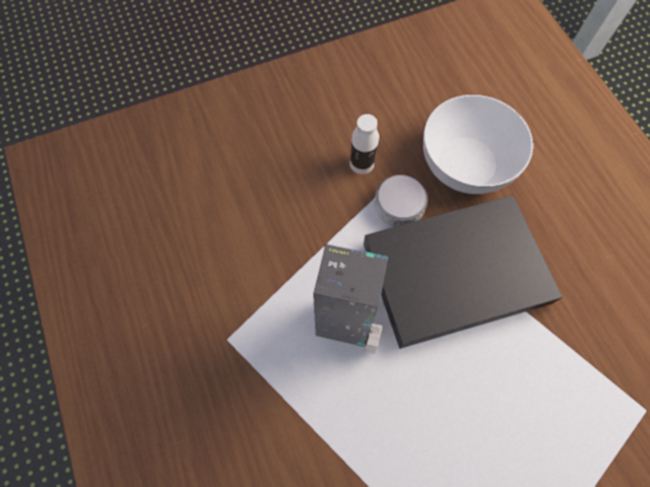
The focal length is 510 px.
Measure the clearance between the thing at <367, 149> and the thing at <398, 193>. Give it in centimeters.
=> 4 cm
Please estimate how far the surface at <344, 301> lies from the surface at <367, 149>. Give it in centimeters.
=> 33 cm
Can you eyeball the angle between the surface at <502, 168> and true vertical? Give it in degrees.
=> 49°
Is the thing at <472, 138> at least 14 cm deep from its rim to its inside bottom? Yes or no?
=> no
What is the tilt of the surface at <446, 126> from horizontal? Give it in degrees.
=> 52°
